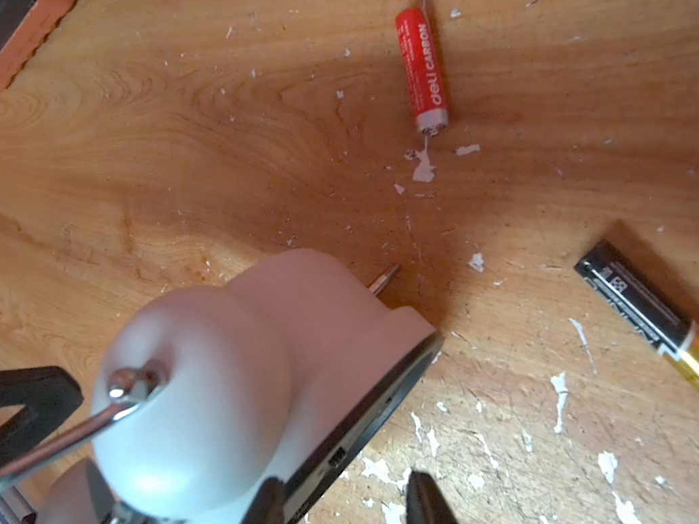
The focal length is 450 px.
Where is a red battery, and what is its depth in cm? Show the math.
Pixel: (422, 70)
Edge pixels: (409, 8), (435, 133)
Size in pixels = √((435 − 409)² + (133 − 8)²) = 128 px
Actual size ≈ 4.9 cm
Distance from the camera = focal length × actual size / size in pixels = 450 × 4.9 / 128 = 17.2 cm
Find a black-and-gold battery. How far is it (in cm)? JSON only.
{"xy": [655, 313], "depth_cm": 13.9}
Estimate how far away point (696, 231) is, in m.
0.144
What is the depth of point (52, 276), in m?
0.420
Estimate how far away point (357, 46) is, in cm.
21.6
